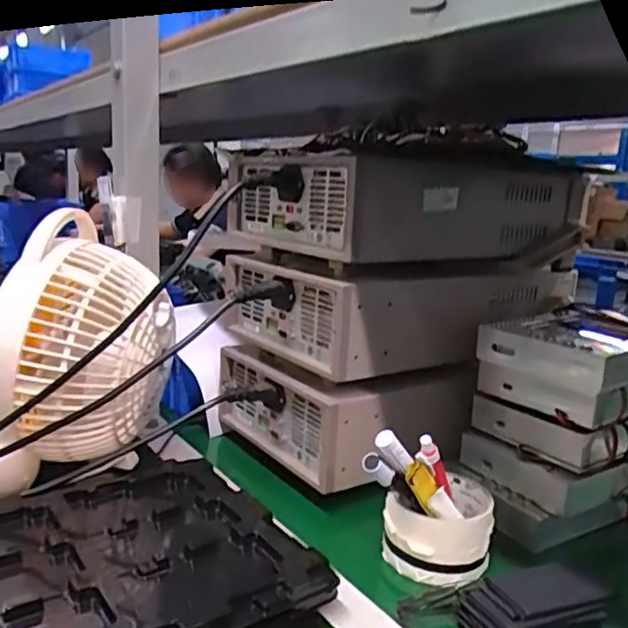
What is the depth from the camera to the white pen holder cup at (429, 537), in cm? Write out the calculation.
Edge pixels: (448, 471), (448, 587)
Real size across the view ~ 9.4 cm
Apparent size = 587 - 471 = 116 px
Focal length ~ 630 px
Distance from the camera = focal length * real size / apparent size = 630 * 9.4 / 116 = 51.1 cm
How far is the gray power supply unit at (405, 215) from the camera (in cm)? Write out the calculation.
Edge pixels: (227, 208), (582, 208)
Real size across the view ~ 37.7 cm
Apparent size = 582 - 227 = 355 px
Distance from the camera = focal length * real size / apparent size = 630 * 37.7 / 355 = 66.9 cm
